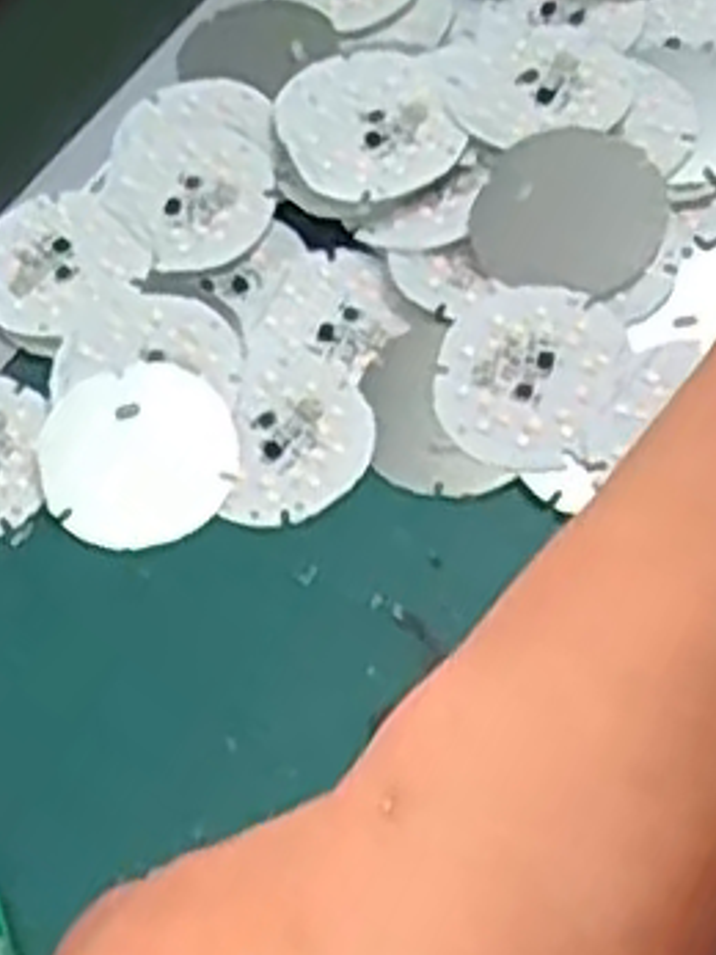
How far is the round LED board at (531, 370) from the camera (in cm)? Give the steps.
Edges: (432, 378), (628, 378)
Actual span ≈ 6.0 cm
Span in pixels = 628 - 432 = 196 px
Focal length ≈ 1570 px
Distance from the camera = focal length × actual span / span in pixels = 1570 × 6.0 / 196 = 48.1 cm
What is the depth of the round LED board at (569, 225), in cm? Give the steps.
Edges: (468, 219), (668, 219)
Actual span ≈ 6.5 cm
Span in pixels = 668 - 468 = 200 px
Distance from the camera = focal length × actual span / span in pixels = 1570 × 6.5 / 200 = 51.0 cm
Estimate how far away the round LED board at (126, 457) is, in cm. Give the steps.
Edges: (36, 457), (240, 457)
Actual span ≈ 6.3 cm
Span in pixels = 240 - 36 = 204 px
Distance from the camera = focal length × actual span / span in pixels = 1570 × 6.3 / 204 = 48.5 cm
